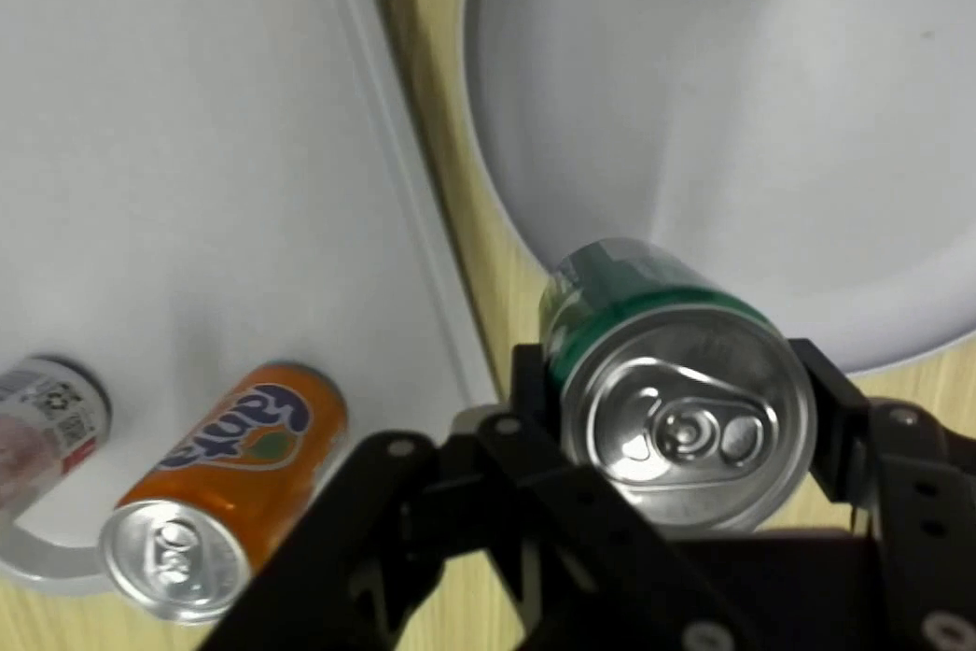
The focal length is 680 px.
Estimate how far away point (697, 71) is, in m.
0.266
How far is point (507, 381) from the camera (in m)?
0.321
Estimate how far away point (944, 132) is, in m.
0.267
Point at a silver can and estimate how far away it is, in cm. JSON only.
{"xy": [23, 436], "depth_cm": 28.8}
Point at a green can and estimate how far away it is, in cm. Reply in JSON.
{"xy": [681, 436], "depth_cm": 14.1}
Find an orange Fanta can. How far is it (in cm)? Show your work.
Pixel: (233, 436)
Opposite edges: (135, 601), (320, 374)
Apparent size = sqrt((320 - 135)^2 + (601 - 374)^2) = 293 px
Actual size ≈ 11.4 cm
Distance = focal length * actual size / apparent size = 680 * 11.4 / 293 = 26.5 cm
